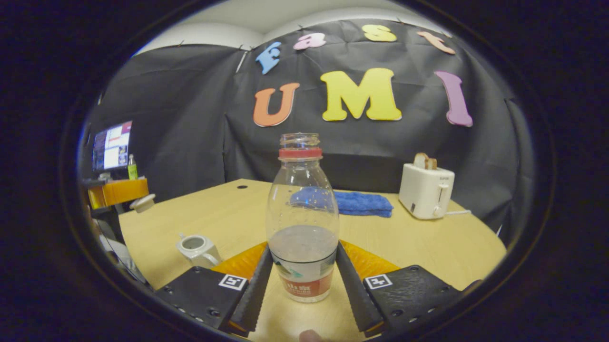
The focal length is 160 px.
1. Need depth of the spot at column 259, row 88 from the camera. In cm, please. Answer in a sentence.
Along the camera's viewing axis, the spot at column 259, row 88 is 89.8 centimetres out.
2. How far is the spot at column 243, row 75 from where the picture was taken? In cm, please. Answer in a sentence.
The spot at column 243, row 75 is at a depth of 97.2 centimetres.
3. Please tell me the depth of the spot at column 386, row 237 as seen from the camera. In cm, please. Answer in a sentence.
The spot at column 386, row 237 appears at a camera distance of 30.3 centimetres.
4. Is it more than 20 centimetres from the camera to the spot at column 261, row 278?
no
